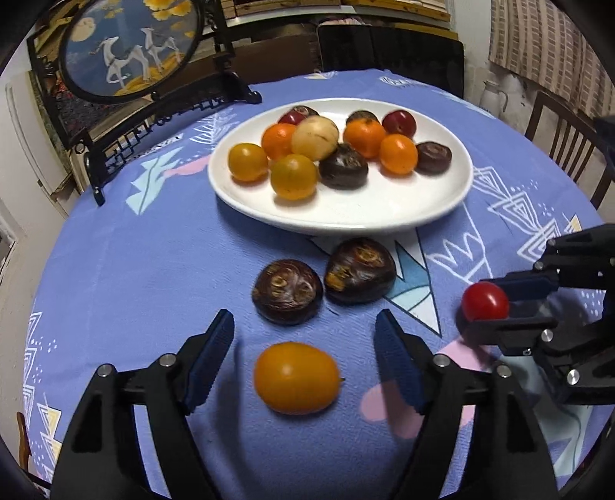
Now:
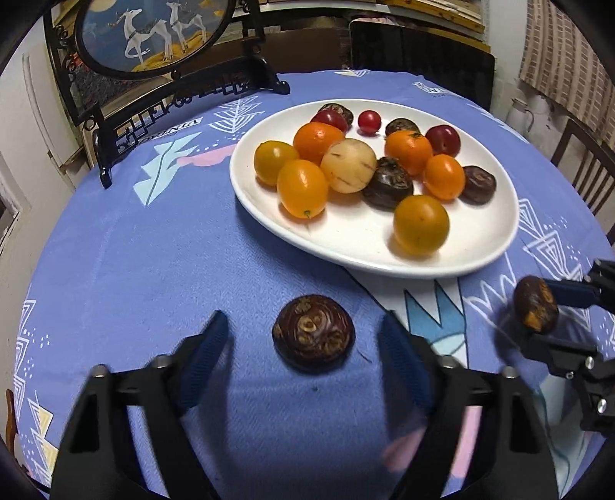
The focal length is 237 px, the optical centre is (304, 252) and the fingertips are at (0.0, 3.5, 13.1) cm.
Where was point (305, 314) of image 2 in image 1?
[275, 273]
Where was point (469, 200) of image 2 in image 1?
[426, 171]
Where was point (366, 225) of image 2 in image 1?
[326, 201]
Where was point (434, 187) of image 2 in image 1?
[389, 164]
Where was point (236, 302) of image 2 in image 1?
[221, 279]
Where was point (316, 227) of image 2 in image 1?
[284, 208]
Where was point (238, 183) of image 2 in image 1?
[216, 182]
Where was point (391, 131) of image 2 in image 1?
[349, 122]
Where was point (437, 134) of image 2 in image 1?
[392, 119]
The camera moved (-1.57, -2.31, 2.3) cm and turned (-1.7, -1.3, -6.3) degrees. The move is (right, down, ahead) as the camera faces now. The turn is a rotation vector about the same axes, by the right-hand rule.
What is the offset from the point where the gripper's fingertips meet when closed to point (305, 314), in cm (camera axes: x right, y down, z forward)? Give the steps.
Same point in image 1: (275, 273)
Lens distortion: small
With the camera's turn undone = (275, 273) rotated by (1.7, 1.3, 6.3) degrees = (279, 263)
Shift in y = 263 - 314 = -51 px
Pixels from centre = 263 - 252 = 11 px
Depth = (focal length · move down - pixels from centre · move ahead) / shift = (237 · (-2.31) - 11 · 2.3) / (-51) = (-547.47 - 25.3) / (-51) = -572.77 / (-51) = 11.2 cm
Right of the camera = (x - centre x) · depth / focal length = (305 - 304) · 11.2 / 237 = 0.0 cm
Down from the camera = (y - centre y) · depth / focal length = (314 - 252) · 11.2 / 237 = 2.9 cm
From the fingertips = (right, down, depth) - fingertips = (0.0, 2.9, 11.2) - (0.0, 3.5, 13.1) = (0.0, -0.6, -1.9) cm
Between the fingers? yes
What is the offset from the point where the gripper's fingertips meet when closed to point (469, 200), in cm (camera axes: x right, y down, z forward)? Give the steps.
Same point in image 1: (426, 171)
Lens distortion: too large to triangulate
Estimated depth ≈ 16.9 cm
Right of the camera ≈ 14.7 cm
Down from the camera ≈ -4.7 cm
From the fingertips = (right, down, depth) - fingertips = (14.7, -4.7, 16.9) - (0.0, 3.5, 13.1) = (14.7, -8.2, 3.8) cm
Between the fingers? no
